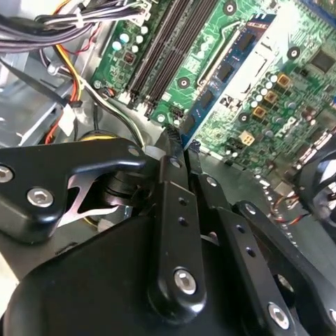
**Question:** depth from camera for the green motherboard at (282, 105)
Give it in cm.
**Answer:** 29.0 cm

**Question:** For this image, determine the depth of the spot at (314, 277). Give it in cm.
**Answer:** 9.3 cm

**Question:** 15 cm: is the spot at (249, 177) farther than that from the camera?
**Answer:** yes

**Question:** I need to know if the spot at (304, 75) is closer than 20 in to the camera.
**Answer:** yes

